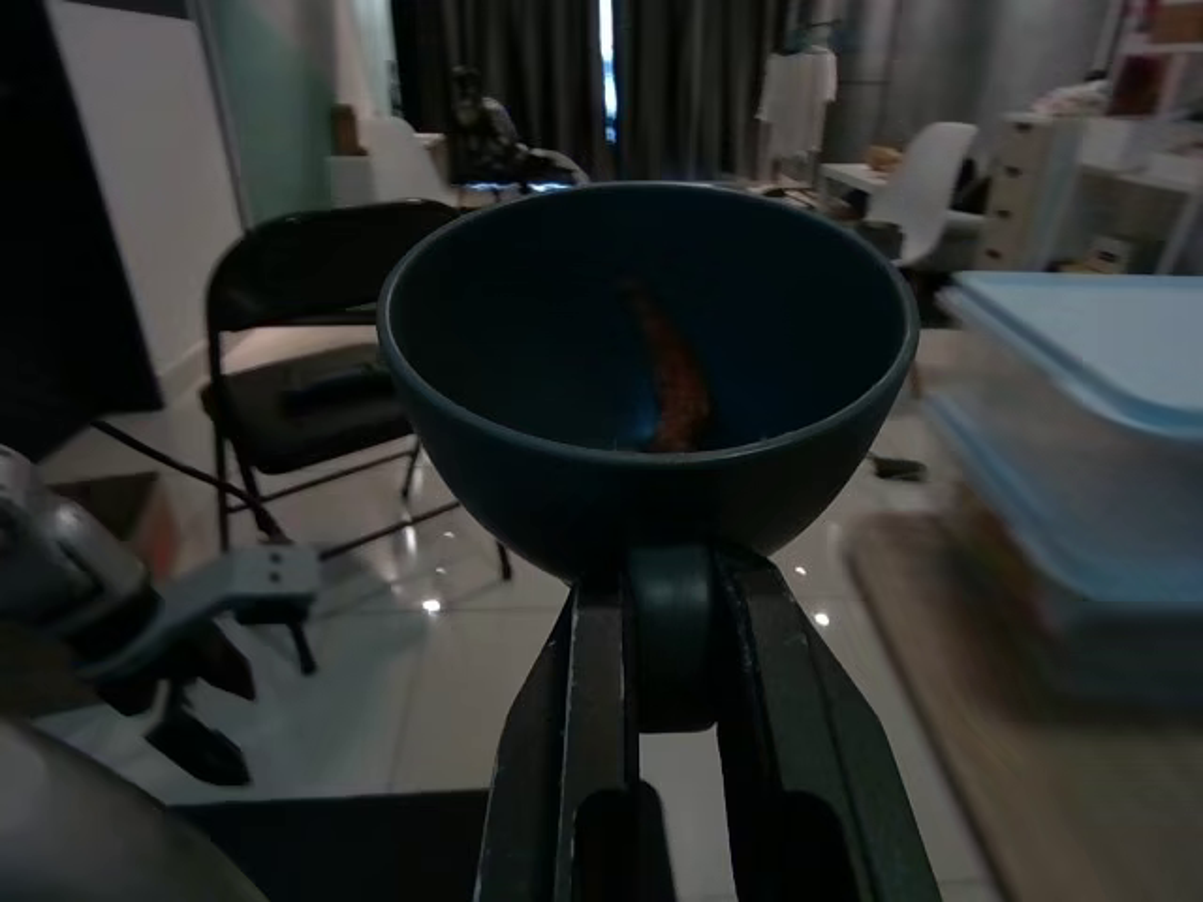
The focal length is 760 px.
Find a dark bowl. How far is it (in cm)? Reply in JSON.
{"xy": [557, 399], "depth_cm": 18.1}
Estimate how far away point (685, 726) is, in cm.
9.3
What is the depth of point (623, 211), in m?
0.165
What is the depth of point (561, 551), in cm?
11.1
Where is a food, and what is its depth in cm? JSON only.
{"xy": [683, 393], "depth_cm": 17.5}
